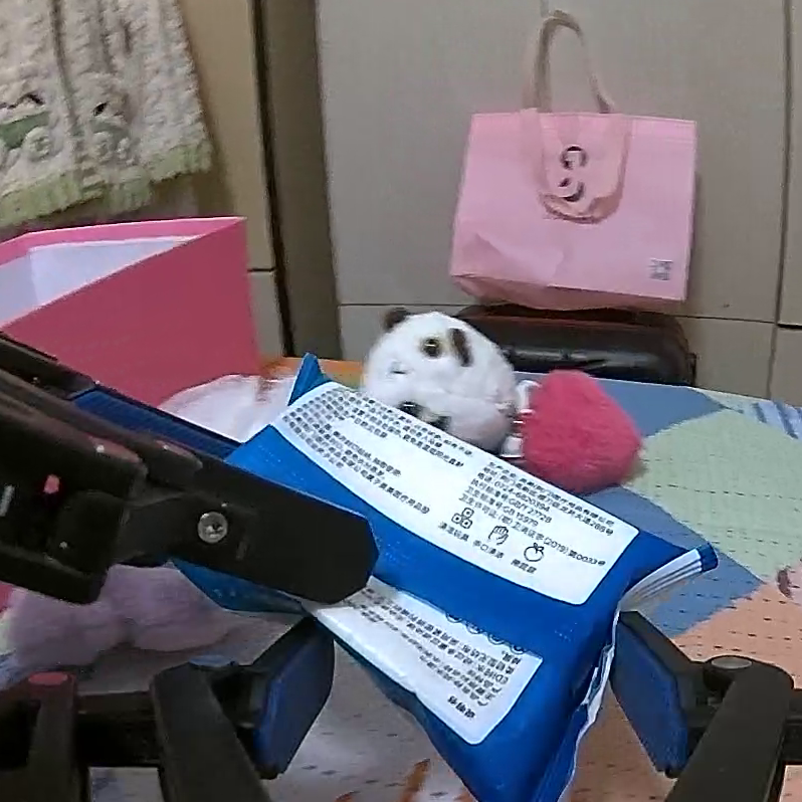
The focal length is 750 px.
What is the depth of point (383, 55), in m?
1.012
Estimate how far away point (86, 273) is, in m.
0.487
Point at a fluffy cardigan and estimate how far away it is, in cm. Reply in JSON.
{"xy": [45, 88], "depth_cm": 89.0}
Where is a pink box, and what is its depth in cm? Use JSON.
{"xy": [146, 307], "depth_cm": 35.8}
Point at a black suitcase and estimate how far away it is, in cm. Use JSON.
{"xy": [609, 343], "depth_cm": 94.9}
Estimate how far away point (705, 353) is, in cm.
112.0
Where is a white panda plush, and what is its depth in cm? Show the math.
Position in the image: (430, 366)
Edge pixels: (377, 340), (516, 406)
Size in pixels = sqrt((516 - 377)^2 + (406 - 340)^2) = 154 px
True size: about 7.3 cm
Distance = focal length * true size / size in pixels = 750 * 7.3 / 154 = 35.6 cm
